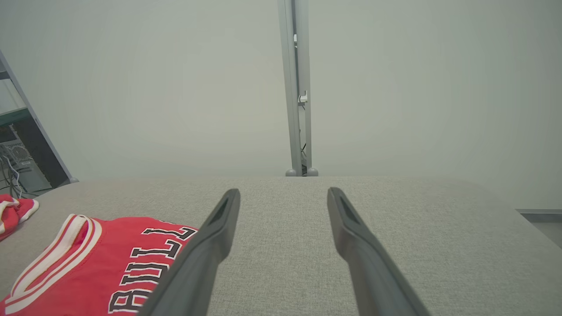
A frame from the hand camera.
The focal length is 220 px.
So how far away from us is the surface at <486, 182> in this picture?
About 27.0 inches.
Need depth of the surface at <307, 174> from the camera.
About 31.1 inches.
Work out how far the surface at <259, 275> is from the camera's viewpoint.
About 10.0 inches.
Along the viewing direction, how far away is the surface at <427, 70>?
About 22.4 inches.
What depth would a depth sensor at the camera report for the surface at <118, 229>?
About 11.6 inches.
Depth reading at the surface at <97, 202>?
About 17.6 inches.
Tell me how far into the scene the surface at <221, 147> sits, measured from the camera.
About 30.5 inches.
